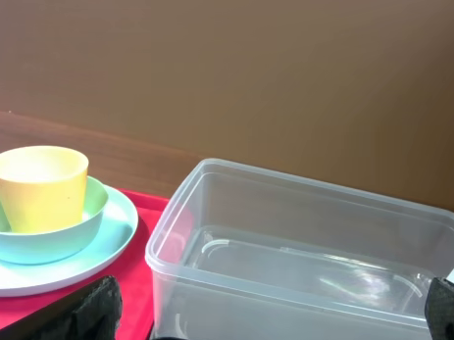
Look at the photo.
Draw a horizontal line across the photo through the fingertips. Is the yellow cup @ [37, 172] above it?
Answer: yes
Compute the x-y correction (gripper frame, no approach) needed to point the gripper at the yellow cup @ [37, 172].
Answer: left 9.0 in / down 2.1 in
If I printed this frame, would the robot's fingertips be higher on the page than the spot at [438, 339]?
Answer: yes
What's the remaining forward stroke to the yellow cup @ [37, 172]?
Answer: approx. 8.0 in
